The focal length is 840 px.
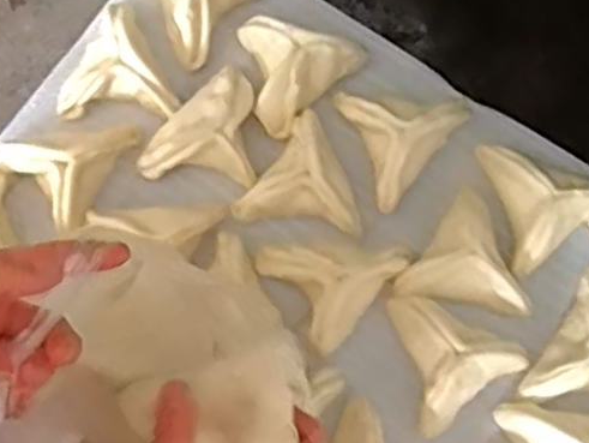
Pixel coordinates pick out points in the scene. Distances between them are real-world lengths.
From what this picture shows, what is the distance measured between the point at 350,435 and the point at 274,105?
0.911 feet

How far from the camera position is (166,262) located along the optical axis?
54.0 centimetres

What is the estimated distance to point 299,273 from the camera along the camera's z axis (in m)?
0.668

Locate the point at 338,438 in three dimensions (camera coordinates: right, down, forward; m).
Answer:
(0.034, 0.170, 0.654)

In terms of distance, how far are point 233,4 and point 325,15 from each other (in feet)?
0.290

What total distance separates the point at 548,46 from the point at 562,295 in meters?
0.875

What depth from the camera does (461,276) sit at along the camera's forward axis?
2.217ft

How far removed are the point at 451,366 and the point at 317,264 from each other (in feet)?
0.426

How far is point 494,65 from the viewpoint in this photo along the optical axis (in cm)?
148.3

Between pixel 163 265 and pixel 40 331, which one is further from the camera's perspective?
pixel 163 265

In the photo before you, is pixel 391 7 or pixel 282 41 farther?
pixel 391 7

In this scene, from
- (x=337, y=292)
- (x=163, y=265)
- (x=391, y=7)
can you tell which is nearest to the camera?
(x=163, y=265)

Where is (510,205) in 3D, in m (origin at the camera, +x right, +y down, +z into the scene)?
(0.178, -0.013, 0.705)

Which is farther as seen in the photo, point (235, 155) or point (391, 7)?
point (391, 7)

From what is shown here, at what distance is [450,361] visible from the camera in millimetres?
654

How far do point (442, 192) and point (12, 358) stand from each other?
0.434m

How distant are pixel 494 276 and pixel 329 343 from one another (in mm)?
142

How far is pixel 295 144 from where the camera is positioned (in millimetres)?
703

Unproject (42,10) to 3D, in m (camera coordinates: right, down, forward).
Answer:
(-0.437, -0.366, 1.434)

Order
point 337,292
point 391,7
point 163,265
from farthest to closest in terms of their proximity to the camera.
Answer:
point 391,7 > point 337,292 > point 163,265

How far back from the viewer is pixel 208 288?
1.796 ft

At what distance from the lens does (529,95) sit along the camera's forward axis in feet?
4.735

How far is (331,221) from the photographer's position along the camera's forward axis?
27.21 inches
